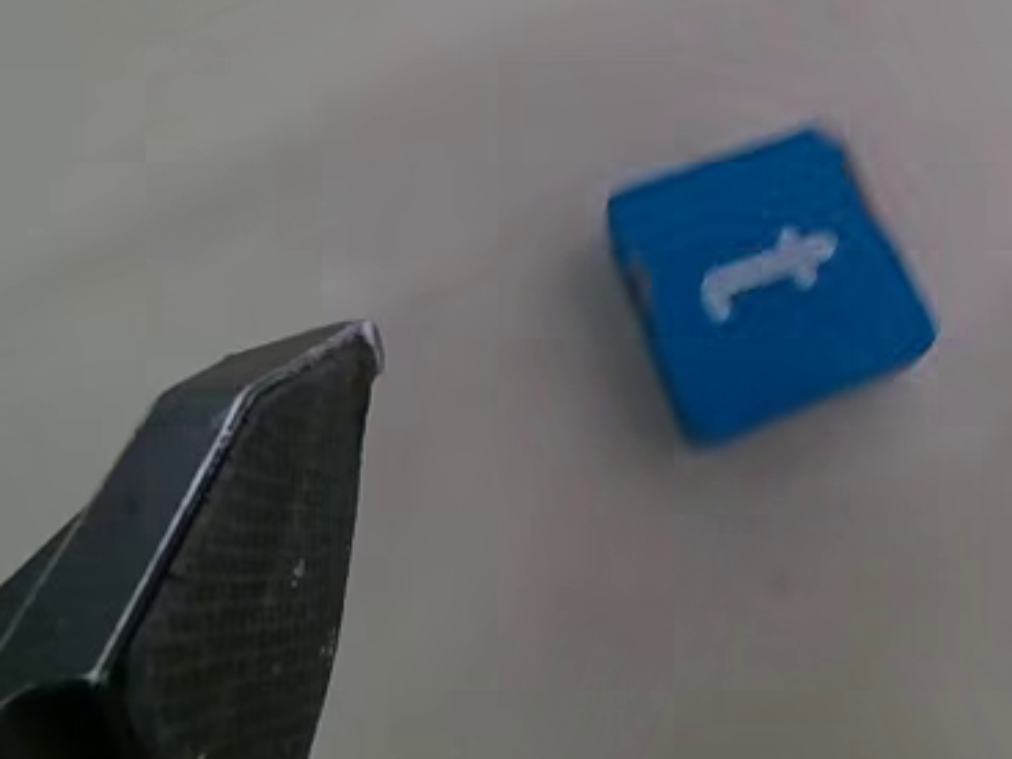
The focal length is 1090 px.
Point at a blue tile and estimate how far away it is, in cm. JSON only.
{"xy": [774, 292], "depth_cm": 12.3}
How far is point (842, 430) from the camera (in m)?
0.125
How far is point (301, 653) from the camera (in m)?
0.079
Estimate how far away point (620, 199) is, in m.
0.129
